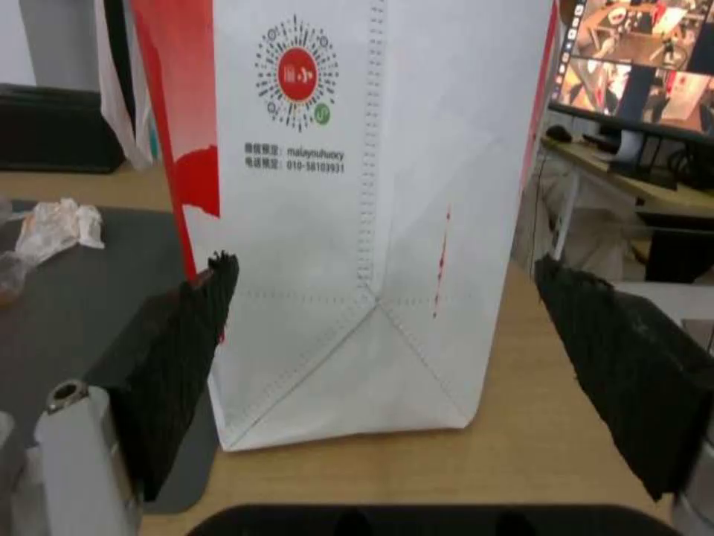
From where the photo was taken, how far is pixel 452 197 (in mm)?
228

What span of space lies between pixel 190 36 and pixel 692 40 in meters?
1.31

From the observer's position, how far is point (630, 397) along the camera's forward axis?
0.09 m

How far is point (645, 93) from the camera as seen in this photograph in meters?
1.04

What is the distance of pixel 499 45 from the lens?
20.8 centimetres

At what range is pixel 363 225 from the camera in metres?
0.23

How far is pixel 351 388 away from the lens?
0.26 m

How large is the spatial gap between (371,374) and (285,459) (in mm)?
82

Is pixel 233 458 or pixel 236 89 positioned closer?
pixel 236 89

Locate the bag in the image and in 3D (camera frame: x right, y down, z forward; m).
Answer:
[357,222], at (-0.001, -0.021, 0.224)

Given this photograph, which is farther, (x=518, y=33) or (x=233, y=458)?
(x=233, y=458)

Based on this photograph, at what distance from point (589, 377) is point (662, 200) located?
1.18 meters

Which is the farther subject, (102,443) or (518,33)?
(518,33)

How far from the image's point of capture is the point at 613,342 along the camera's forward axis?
0.297 feet

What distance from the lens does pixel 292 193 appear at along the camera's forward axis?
21.5 centimetres

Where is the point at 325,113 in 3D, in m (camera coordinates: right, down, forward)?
(-0.019, -0.066, 0.206)

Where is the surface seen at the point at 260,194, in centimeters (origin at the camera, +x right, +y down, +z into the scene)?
(-5.8, -3.3, 21.4)

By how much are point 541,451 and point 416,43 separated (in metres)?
0.27
